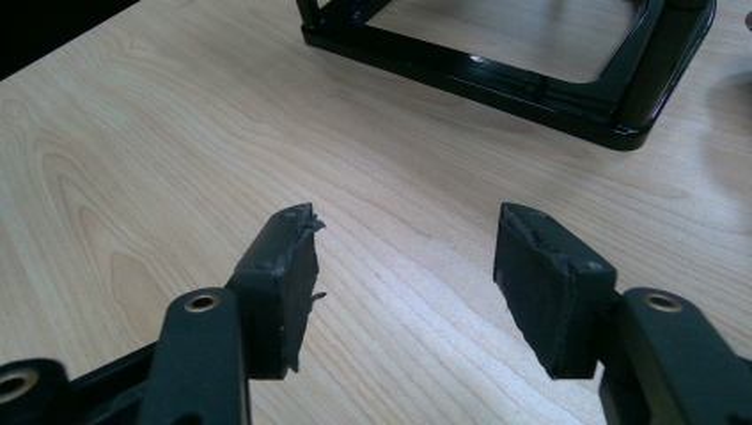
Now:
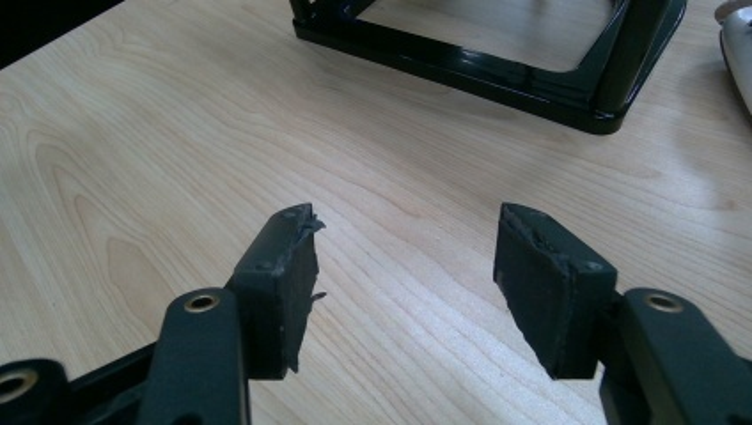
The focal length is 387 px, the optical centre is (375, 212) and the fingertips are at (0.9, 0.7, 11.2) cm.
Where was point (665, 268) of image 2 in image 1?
[694, 298]
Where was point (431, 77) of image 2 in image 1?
[445, 87]
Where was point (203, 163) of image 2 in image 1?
[208, 176]
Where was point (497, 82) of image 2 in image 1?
[514, 94]
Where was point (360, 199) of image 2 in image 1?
[370, 216]
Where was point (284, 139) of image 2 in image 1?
[292, 151]
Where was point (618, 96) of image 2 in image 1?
[643, 110]
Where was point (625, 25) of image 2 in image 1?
[653, 38]
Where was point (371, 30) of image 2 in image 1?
[381, 37]
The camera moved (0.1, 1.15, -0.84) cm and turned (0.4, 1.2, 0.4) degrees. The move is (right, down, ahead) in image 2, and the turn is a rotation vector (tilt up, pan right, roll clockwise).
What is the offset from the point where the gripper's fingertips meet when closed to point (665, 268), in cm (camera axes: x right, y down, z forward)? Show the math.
In image 1: (694, 298)
Lens distortion: small
With the camera's turn undone = (694, 298) rotated by (-0.4, -1.2, -0.4) degrees = (682, 297)
Disparity in y = 297 − 268 = 29 px
Pixels from centre = 297 − 212 = 85 px
Depth = (focal length × move down − pixels from centre × move ahead) / disparity = (387 × 1.15 − 85 × (-0.84)) / 29 = (445.05 − (-71.4)) / 29 = 516.45 / 29 = 17.8 cm
Right of the camera ≈ 13.5 cm
Down from the camera ≈ 2.6 cm
Offset = (right, down, depth) − fingertips = (13.5, 2.6, 17.8) − (0.9, 0.7, 11.2) = (12.6, 1.9, 6.6) cm
Between the fingers? no
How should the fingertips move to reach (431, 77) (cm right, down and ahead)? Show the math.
In image 1: (445, 87)
Lens distortion: small
With the camera's turn undone = (445, 87) rotated by (-0.4, -1.2, -0.4) degrees = (436, 90)
Disparity in y = 90 − 77 = 13 px
Pixels from centre = 90 − 212 = -122 px
Depth = (focal length × move down − pixels from centre × move ahead) / disparity = (387 × 1.15 − (-122) × (-0.84)) / 13 = (445.05 − 102.48) / 13 = 342.57 / 13 = 26.4 cm
Right of the camera = (x − centre x) × depth / focal length = (431 − 375) × 26.4 / 387 = 3.8 cm
Down from the camera = (y − centre y) × depth / focal length = (77 − 212) × 26.4 / 387 = -9.2 cm
Offset = (right, down, depth) − fingertips = (3.8, -9.2, 26.4) − (0.9, 0.7, 11.2) = (2.9, -9.9, 15.2) cm
Between the fingers? no
